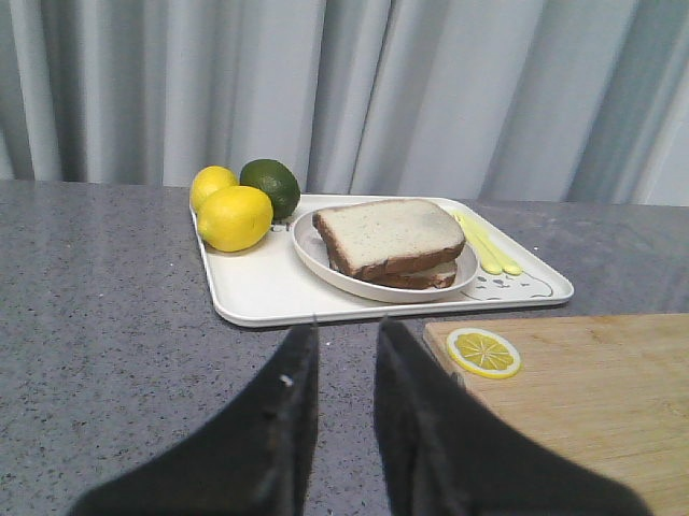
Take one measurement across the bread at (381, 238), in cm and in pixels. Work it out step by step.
Physical size ≈ 13.9 cm
Endpoints: (328, 247), (460, 227)
Size in pixels = √((460 − 328)² + (247 − 227)²) = 134 px
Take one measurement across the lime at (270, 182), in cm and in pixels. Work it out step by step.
Physical size ≈ 7.4 cm
Endpoints: (251, 162), (295, 208)
Size in pixels = √((295 − 251)² + (208 − 162)²) = 64 px
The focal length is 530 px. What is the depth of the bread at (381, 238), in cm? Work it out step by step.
Distance from the camera = focal length × physical size / size in pixels = 530 × 13.9 / 134 = 55.0 cm
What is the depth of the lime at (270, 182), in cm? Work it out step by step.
Distance from the camera = focal length × physical size / size in pixels = 530 × 7.4 / 64 = 61.3 cm
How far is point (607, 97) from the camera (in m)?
0.840
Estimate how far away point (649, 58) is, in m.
0.839
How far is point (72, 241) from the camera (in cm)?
51.0
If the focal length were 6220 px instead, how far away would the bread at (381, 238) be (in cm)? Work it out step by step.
Distance from the camera = focal length × physical size / size in pixels = 6220 × 13.9 / 134 = 645.2 cm
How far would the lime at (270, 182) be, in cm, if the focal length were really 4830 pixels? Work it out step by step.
Distance from the camera = focal length × physical size / size in pixels = 4830 × 7.4 / 64 = 558.5 cm
